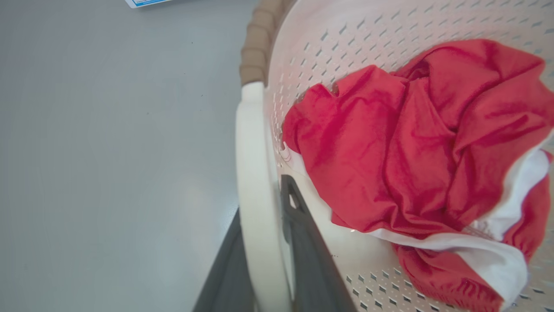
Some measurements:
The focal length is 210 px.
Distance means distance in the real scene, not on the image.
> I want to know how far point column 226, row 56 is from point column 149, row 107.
approx. 9.6 centimetres
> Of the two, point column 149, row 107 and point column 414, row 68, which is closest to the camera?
point column 414, row 68
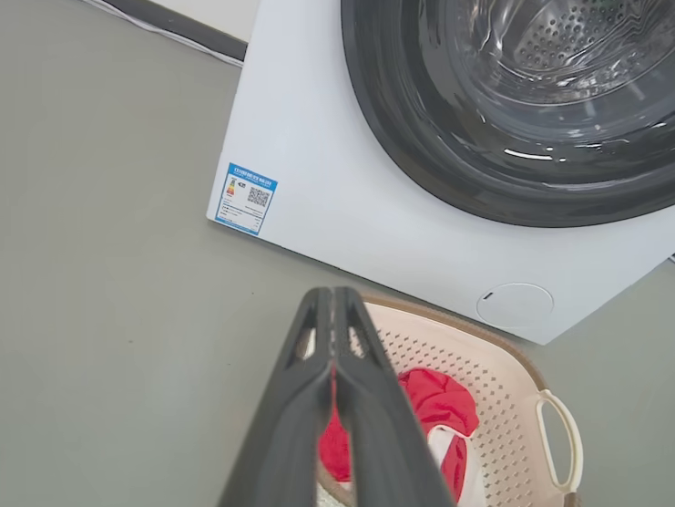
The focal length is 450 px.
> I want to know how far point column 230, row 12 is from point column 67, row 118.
approx. 43.0 centimetres
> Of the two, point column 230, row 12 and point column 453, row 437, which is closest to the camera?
point column 453, row 437
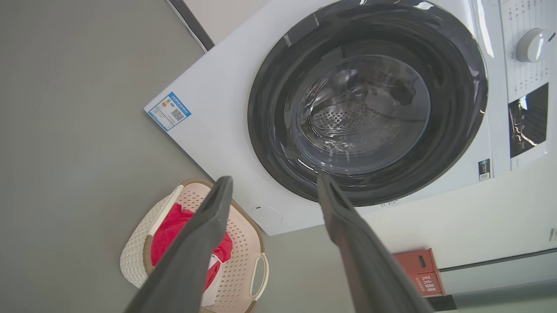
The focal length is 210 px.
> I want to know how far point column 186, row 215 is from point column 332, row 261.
approx. 97.2 centimetres
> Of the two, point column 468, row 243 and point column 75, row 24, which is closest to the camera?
point column 75, row 24
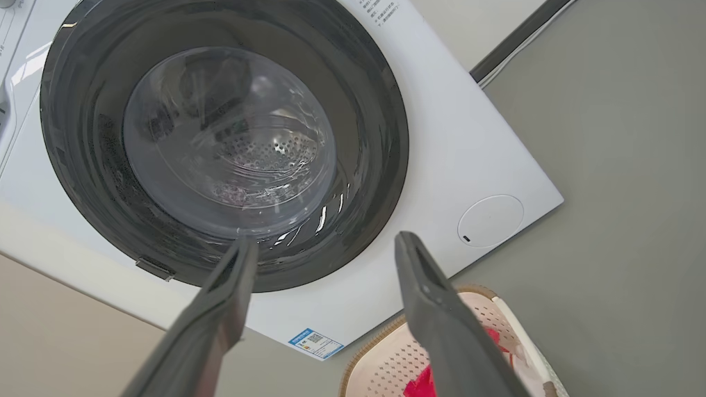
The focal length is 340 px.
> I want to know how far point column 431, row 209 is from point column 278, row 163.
approx. 25.5 centimetres
